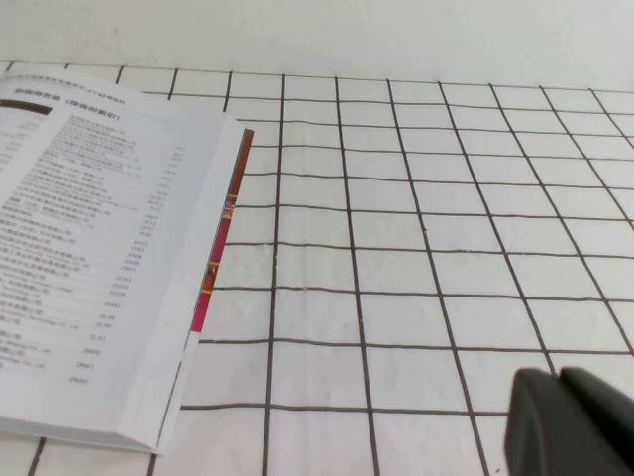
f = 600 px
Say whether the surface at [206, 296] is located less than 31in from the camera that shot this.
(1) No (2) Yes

2

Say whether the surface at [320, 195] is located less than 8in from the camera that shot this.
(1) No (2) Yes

1

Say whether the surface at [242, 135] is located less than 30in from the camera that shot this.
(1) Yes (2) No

1

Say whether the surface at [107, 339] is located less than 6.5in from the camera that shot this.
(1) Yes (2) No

2

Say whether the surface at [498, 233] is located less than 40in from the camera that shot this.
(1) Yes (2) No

1

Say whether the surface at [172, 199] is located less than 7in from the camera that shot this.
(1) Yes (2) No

2

